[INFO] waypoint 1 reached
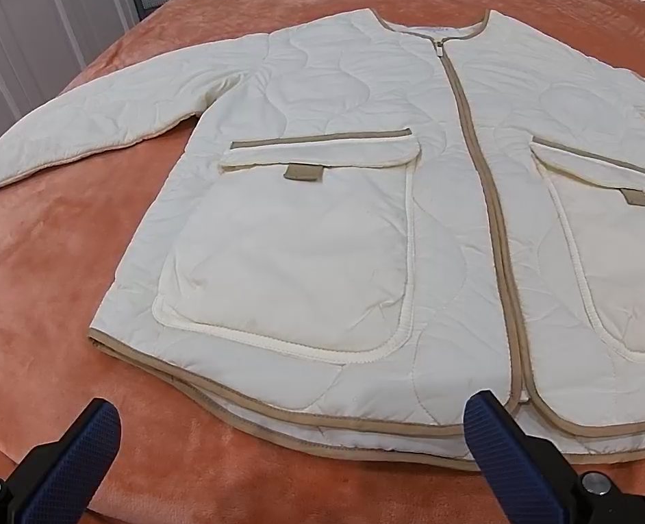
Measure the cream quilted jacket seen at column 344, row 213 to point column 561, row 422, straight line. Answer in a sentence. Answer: It comes to 0.186 m.
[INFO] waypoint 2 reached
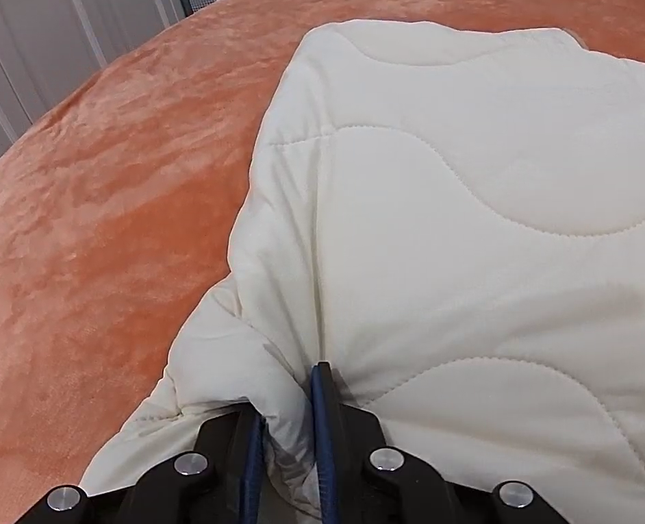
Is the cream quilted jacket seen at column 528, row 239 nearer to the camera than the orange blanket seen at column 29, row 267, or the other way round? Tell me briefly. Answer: The cream quilted jacket, by the look of it.
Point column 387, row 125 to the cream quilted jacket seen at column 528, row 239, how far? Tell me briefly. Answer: ~0.065 m
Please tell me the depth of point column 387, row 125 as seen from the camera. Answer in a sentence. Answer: The camera is 0.146 m from point column 387, row 125.
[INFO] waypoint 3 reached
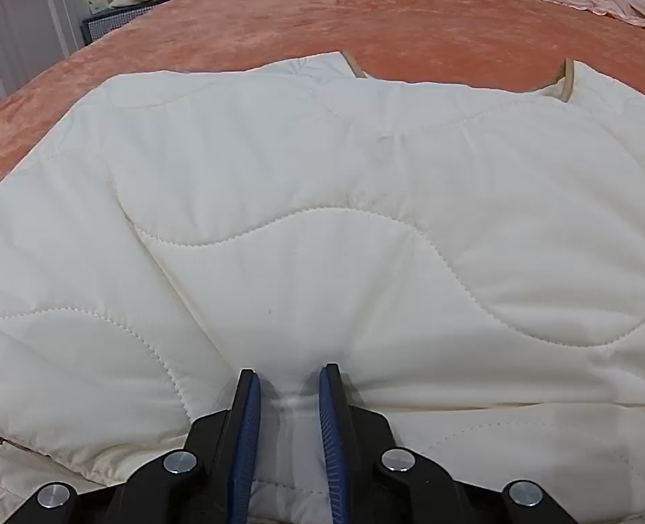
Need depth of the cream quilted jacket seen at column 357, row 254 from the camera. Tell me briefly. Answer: 0.126 m.
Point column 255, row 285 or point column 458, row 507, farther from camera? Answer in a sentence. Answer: Point column 255, row 285 is deeper.
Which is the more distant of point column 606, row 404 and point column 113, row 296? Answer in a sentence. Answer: Point column 113, row 296 is further away.
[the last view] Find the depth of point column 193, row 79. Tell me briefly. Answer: 0.196 m.
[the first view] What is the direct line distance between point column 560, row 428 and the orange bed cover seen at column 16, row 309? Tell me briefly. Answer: Estimated: 0.373 m.
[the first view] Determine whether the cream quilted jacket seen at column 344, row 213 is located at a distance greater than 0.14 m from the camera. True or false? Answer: true
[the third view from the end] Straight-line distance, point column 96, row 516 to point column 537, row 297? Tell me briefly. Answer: Somewhere around 0.288 m.
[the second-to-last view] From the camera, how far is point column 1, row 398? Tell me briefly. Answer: About 0.120 m from the camera.
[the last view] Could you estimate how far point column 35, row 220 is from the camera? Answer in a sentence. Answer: It's about 0.137 m away.
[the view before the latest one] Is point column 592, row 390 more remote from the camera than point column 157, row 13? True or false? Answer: false
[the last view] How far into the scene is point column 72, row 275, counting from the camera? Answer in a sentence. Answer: The camera is 0.122 m from point column 72, row 275.
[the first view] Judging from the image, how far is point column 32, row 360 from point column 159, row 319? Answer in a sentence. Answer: The distance is about 0.106 m.
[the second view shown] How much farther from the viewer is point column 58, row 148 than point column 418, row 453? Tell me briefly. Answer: 0.174 m behind.
